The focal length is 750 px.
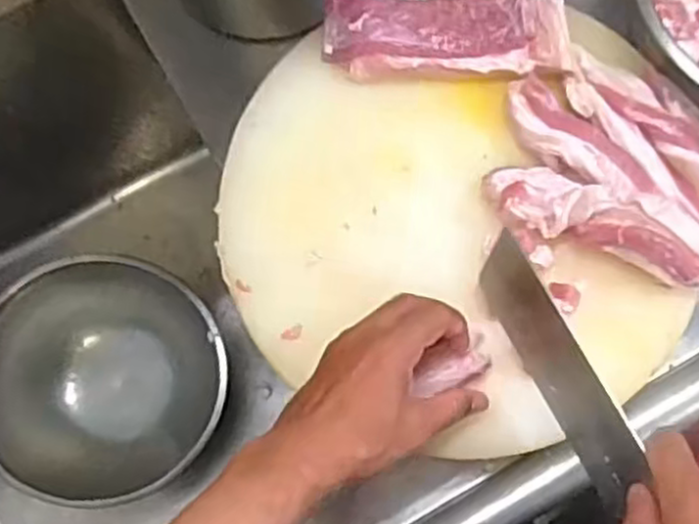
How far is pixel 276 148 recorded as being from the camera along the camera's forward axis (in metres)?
0.579

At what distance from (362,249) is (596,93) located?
0.209 m

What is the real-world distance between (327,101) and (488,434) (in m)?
0.271

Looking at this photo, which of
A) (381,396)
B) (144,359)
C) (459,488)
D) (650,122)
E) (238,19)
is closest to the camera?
(381,396)

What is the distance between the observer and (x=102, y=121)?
1.007 m

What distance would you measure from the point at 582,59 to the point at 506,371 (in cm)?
23.9

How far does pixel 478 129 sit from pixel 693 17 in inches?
8.51

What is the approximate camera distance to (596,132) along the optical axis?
54.4 centimetres

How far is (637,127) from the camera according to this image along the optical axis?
0.536 metres

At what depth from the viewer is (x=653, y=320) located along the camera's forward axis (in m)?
0.519

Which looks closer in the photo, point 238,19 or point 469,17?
point 469,17

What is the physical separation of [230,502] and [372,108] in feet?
1.014

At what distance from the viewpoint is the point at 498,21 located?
1.855ft

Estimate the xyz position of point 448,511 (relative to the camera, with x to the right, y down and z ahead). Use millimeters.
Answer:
(80, 202, 581)

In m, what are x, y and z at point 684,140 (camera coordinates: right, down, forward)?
(0.244, -0.090, 0.522)

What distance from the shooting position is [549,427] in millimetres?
492

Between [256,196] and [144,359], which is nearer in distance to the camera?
[256,196]

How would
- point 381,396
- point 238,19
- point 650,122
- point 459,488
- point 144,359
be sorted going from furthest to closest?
point 144,359
point 238,19
point 459,488
point 650,122
point 381,396

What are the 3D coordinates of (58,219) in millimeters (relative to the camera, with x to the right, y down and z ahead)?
(-352, -46, 1035)

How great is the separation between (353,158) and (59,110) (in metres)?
0.519

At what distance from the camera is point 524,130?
559 mm

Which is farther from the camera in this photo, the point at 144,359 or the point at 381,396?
the point at 144,359

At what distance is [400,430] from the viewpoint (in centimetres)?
45.2
